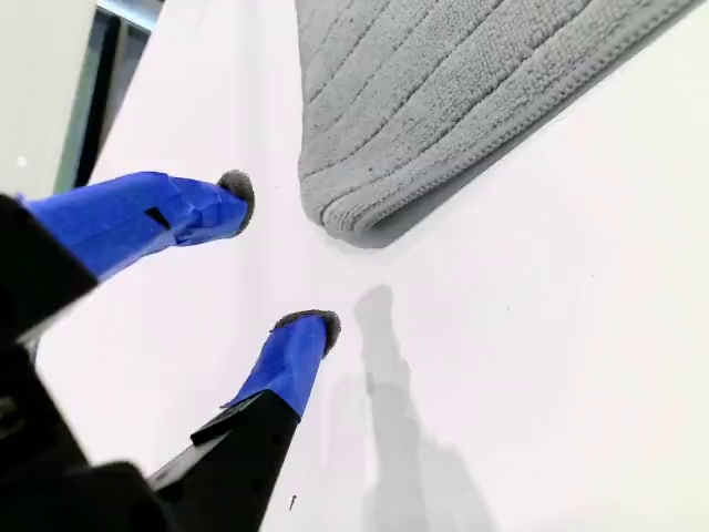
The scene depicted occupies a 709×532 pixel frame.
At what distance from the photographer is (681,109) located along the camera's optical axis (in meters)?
0.111

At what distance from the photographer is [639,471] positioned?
100mm

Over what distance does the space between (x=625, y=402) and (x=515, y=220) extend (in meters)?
0.056

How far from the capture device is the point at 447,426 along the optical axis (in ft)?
0.466

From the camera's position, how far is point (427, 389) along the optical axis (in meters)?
0.151

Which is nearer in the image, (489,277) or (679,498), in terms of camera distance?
(679,498)

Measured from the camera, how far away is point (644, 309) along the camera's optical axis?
0.107m

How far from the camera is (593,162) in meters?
0.126

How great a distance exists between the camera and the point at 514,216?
0.465 ft

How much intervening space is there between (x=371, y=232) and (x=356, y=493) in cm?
9.2

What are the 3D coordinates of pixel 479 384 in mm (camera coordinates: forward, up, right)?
(137, -32, 33)

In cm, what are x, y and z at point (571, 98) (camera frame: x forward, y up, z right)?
(13.6, 4.5, 5.8)

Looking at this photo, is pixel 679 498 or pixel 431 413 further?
pixel 431 413

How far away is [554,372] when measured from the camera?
12.1cm

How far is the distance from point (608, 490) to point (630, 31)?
0.108 m

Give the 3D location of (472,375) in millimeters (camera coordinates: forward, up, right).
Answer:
(139, -31, 32)

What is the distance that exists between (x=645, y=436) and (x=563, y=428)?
0.018m

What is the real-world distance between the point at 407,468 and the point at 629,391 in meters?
0.071

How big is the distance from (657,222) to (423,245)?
0.239 feet

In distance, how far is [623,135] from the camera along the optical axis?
0.121 m

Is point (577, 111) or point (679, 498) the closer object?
point (679, 498)
